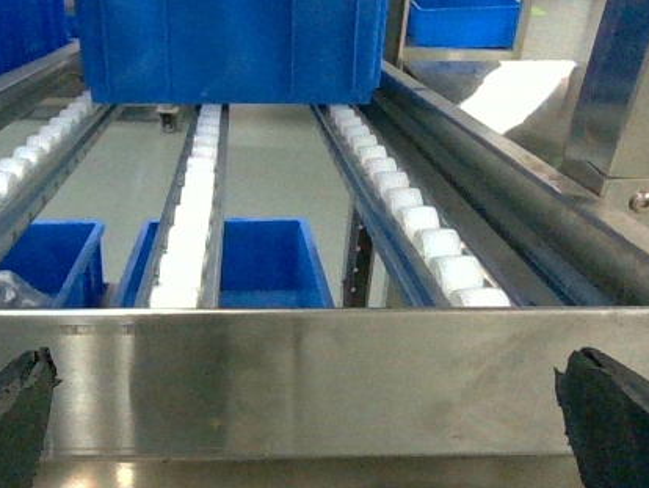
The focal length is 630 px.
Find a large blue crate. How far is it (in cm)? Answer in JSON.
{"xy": [195, 19], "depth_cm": 65.0}
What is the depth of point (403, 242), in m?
0.382
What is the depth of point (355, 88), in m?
0.676
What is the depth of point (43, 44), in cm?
94.4
